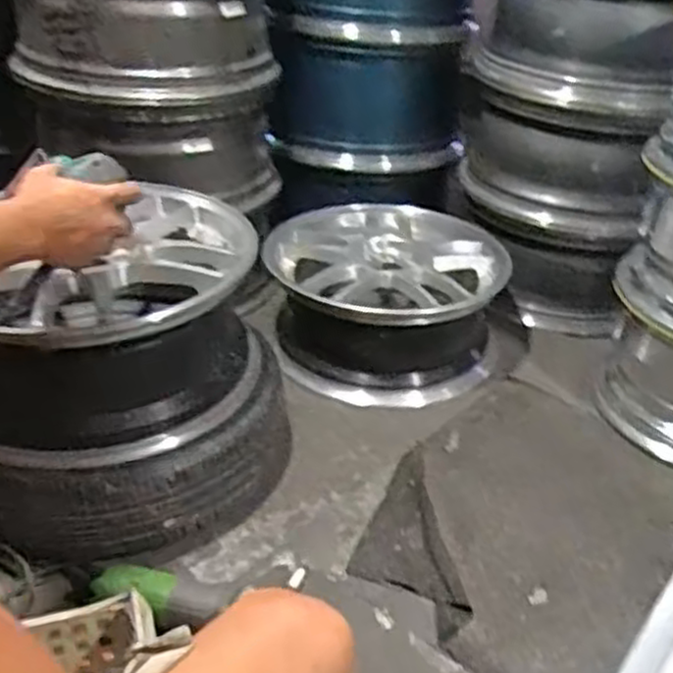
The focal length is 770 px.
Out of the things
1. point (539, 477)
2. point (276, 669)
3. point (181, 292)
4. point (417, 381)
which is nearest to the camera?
point (276, 669)

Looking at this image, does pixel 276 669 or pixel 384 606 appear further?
pixel 384 606

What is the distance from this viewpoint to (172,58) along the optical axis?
1355 millimetres

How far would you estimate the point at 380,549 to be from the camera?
1.054 metres

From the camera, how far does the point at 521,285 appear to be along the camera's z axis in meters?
1.591

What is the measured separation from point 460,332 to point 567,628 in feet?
2.080

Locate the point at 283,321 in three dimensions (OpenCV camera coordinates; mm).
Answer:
(-111, -31, 1772)

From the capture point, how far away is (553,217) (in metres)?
1.536

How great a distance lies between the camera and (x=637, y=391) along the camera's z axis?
131.5 centimetres

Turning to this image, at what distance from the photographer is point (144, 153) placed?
4.769 feet

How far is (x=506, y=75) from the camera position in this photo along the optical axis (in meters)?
1.459

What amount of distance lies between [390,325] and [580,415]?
382 mm

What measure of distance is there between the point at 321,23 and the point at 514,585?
1.145 m

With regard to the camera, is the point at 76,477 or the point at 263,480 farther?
the point at 263,480

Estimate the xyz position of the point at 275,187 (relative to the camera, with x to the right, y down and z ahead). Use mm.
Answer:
(-118, -306, 1642)

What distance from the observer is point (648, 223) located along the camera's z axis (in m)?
1.281

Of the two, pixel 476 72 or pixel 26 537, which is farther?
pixel 476 72

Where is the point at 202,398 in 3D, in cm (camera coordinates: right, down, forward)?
(-17.3, 8.5, 105.4)

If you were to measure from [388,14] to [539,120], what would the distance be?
1.287ft

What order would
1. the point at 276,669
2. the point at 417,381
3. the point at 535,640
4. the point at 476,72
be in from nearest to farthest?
the point at 276,669
the point at 535,640
the point at 417,381
the point at 476,72

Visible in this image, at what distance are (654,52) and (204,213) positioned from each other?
2.699ft

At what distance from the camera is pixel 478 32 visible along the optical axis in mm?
1682

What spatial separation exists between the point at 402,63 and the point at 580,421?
0.853 metres
